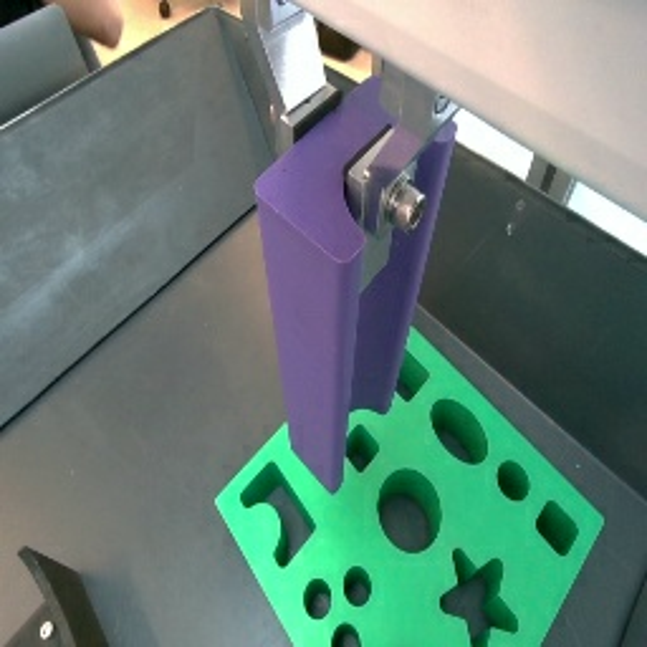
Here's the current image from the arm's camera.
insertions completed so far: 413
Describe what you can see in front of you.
A long purple piece with a curved groove is held in metal gripper fingers above a dark bin. Below it lies a green board with cutouts of various shapes, and a black bracket-like part shows at the lower left.
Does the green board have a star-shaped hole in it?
Yes, there is a star-shaped hole in the green board.
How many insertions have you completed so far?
413 insertions
Compared with pixel x=319, y=168, is pixel x=506, y=312 closer to the camera? True or false?
False.
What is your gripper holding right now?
A long purple block
what depth is the block at x=329, y=307 at
Reply in plain English.
That's 11.7 centimeters.
